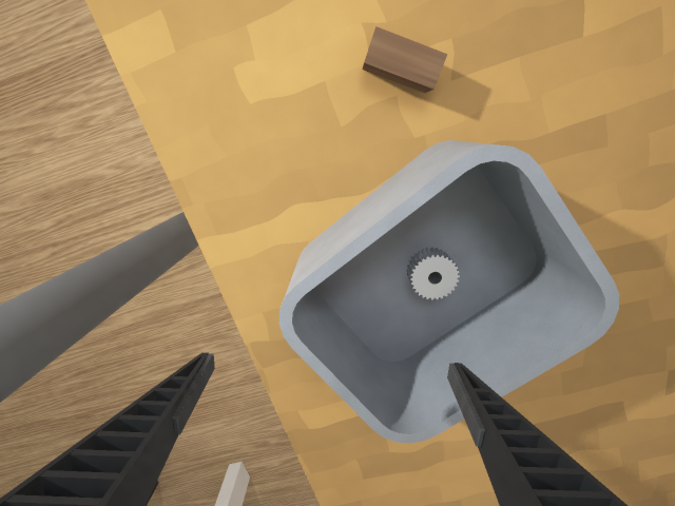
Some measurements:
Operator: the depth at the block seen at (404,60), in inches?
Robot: Approximately 8 in.
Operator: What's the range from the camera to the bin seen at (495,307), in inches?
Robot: Approximately 11 in.
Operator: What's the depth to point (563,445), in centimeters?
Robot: Approximately 34 cm.
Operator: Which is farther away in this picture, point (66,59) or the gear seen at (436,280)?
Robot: Point (66,59).
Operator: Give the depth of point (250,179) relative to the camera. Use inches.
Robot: Approximately 10 in.
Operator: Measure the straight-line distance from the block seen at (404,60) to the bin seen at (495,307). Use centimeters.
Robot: Approximately 19 cm.
